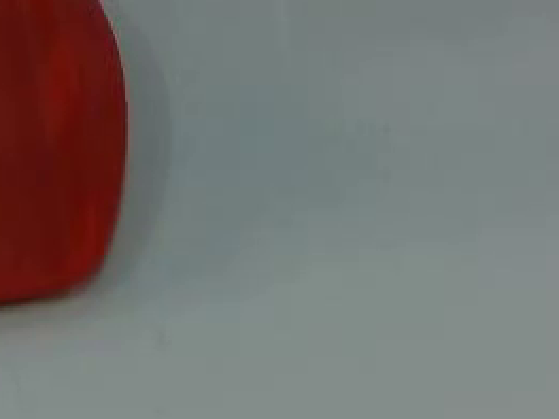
What is the depth value of pixel (120, 107)?
589 mm

Camera-to-pixel (256, 228) range?
556 mm

From where this photo was taken, how far away is pixel (283, 269)?
540 mm

What distance is pixel (209, 224) from the camera at?
557 mm

Depth estimate for pixel (451, 315), please.
524 mm

How far is pixel (154, 307) from me, looking through this camera?
521 mm

From the camera, how far is pixel (243, 158)?
589 mm

Distance from pixel (256, 228) to pixel (209, 224)?
20 mm

